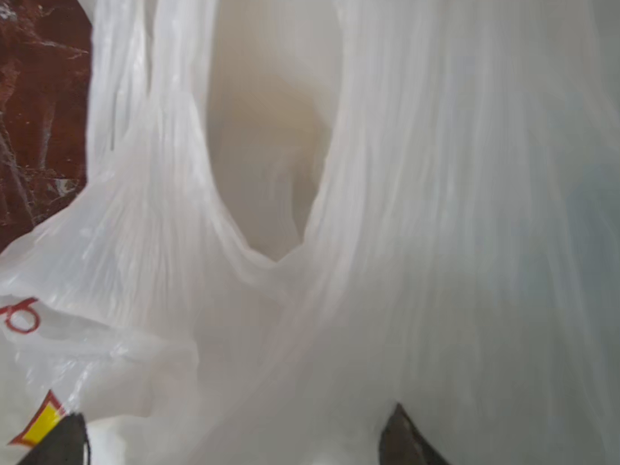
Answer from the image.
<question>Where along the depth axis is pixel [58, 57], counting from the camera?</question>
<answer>~7.6 inches</answer>
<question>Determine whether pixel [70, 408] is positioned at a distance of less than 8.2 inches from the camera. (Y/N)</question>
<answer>Y</answer>
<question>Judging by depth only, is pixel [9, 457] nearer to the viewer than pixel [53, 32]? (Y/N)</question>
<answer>Y</answer>
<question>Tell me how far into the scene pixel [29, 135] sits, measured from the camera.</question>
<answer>~7.5 inches</answer>
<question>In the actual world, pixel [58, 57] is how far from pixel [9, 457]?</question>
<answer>~7.5 inches</answer>
